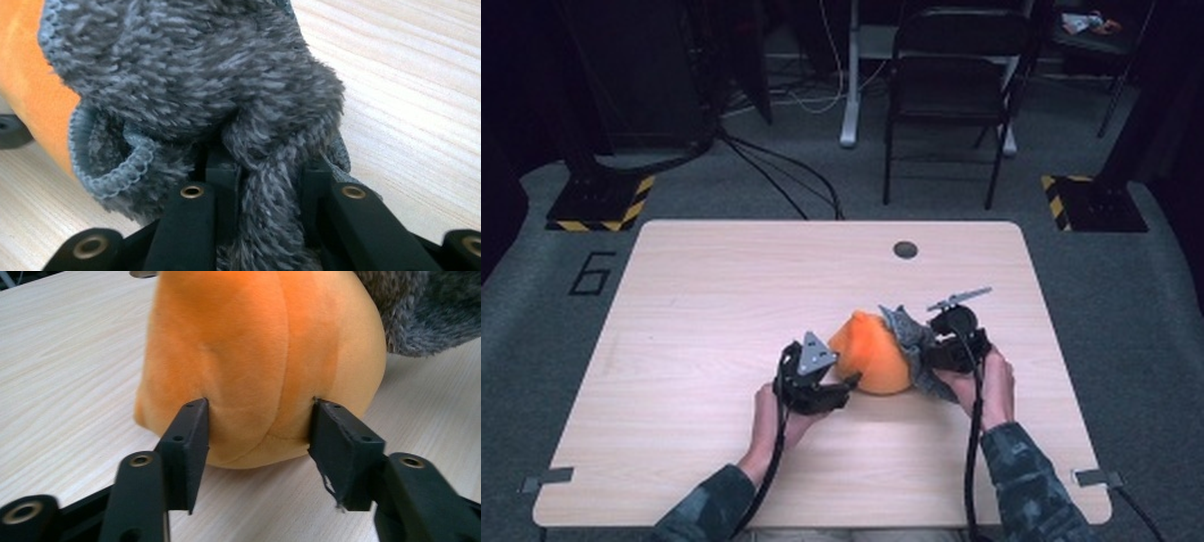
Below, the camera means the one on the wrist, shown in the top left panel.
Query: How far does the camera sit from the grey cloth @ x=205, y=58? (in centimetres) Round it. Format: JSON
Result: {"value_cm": 7}
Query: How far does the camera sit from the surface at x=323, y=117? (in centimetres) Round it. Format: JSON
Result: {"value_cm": 8}
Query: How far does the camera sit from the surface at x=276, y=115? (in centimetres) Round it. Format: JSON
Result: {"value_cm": 8}
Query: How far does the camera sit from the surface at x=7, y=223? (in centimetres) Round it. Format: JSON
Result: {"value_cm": 18}
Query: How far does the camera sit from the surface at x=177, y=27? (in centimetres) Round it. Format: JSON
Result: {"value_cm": 7}
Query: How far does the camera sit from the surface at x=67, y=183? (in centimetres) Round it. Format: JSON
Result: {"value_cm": 19}
